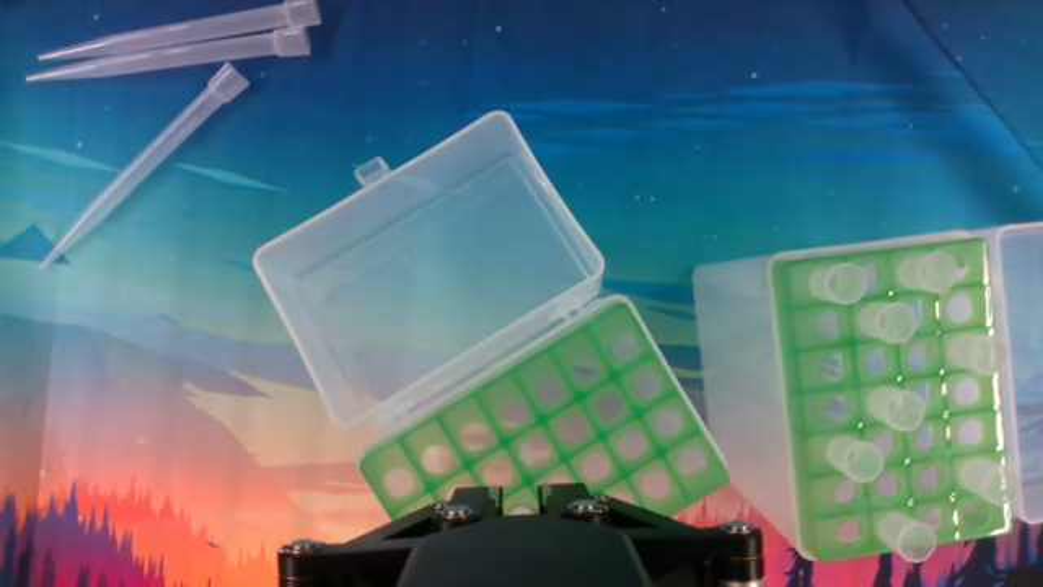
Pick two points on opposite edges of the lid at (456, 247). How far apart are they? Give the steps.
True size ≈ 16.9 cm
Edge pixels: (299, 349), (552, 185)
Size in pixels = √((552 - 299)² + (349 - 185)²) = 302 px
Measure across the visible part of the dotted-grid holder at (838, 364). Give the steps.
True size ≈ 10.6 cm
Edge pixels: (877, 251), (907, 514)
Size in pixels = √((907 - 877)² + (514 - 251)²) = 265 px
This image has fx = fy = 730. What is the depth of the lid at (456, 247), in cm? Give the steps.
Distance = focal length × true size / size in pixels = 730 × 16.9 / 302 = 40.9 cm
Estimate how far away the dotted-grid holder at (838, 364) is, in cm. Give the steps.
Distance = focal length × true size / size in pixels = 730 × 10.6 / 265 = 29.2 cm
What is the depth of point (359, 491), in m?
0.417
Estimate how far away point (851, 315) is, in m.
0.289
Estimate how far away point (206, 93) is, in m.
0.402
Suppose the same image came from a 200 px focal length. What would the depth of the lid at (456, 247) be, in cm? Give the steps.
Distance = focal length × true size / size in pixels = 200 × 16.9 / 302 = 11.2 cm
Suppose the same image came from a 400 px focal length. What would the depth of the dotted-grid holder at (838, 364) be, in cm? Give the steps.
Distance = focal length × true size / size in pixels = 400 × 10.6 / 265 = 16.0 cm
